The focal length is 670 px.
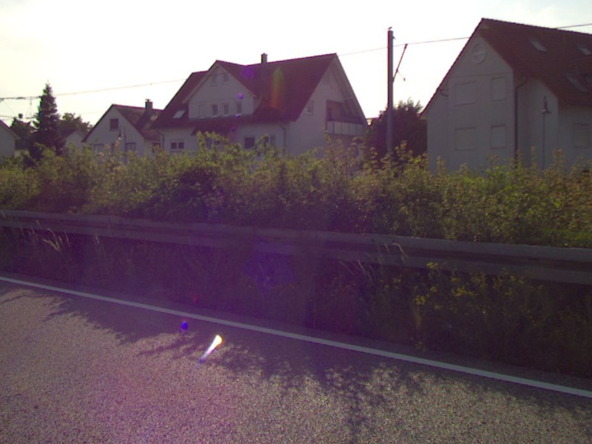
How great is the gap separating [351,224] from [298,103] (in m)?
43.9

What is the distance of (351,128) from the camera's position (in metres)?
55.6

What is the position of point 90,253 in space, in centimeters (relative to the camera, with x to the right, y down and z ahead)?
(-310, 47, 989)

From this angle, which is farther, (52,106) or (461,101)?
(52,106)

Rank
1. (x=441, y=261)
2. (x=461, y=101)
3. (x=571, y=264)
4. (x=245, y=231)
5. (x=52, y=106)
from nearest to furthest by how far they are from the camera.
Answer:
(x=571, y=264), (x=441, y=261), (x=245, y=231), (x=461, y=101), (x=52, y=106)

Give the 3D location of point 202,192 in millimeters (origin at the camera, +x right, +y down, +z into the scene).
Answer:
(-1183, -362, 8327)

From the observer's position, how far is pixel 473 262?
6.09 m

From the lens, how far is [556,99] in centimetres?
3830

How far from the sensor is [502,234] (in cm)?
598

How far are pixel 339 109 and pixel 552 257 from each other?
2062 inches

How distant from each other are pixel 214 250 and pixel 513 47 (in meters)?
36.7

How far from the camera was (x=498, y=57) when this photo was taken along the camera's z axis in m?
40.2

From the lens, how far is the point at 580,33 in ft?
154

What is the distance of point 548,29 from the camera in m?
45.0

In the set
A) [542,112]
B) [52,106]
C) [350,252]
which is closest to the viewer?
[350,252]

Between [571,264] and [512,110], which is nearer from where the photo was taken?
[571,264]

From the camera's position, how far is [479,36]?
4091 cm

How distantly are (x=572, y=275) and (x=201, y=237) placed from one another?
4.05 metres

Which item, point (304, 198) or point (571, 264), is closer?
point (571, 264)

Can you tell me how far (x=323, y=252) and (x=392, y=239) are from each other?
776mm

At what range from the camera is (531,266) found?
231 inches

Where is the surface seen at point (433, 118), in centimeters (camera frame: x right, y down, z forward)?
(922, -692, 4626)

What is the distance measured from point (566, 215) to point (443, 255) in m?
1.43
